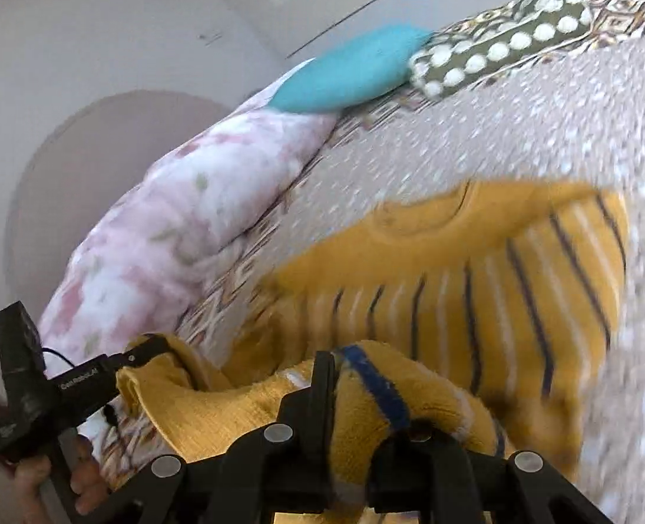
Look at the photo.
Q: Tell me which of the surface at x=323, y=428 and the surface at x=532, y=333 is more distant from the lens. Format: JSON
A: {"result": "surface at x=532, y=333"}
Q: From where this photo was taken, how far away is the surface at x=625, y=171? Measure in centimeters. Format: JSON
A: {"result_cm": 26.2}
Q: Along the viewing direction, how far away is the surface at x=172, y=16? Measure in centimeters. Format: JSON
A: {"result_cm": 160.2}
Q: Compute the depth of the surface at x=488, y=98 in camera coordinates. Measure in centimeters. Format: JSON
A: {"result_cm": 53.8}
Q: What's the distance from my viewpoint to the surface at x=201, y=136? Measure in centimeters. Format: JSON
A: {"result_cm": 77.3}
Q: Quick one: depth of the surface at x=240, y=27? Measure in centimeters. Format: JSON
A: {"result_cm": 199.5}
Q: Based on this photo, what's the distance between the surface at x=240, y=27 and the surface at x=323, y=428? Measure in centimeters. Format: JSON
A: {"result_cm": 255.0}
